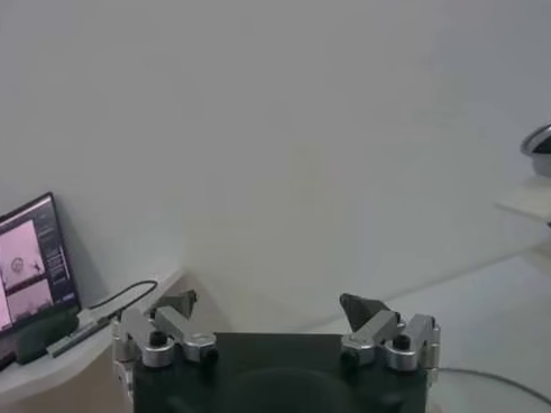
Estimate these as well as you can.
Guess how far the laptop near [2, 269] is from the lens. Roughly is fine. Spell it out.

Six hundred eighty-four millimetres

Quick check: how far is pixel [284, 212] from the laptop near [2, 269]? Roughly is fine. Spell it out.

Five hundred sixty millimetres

farther from camera: pixel [83, 124] or pixel [547, 148]?

Pixel [83, 124]

Depth reading at pixel [250, 273]? Roughly is fine. Spell it out.

Six hundred fifty-seven millimetres

From the camera, how far is pixel [284, 212]? Roughly is fine. Spell it out.

Six hundred thirty-six millimetres

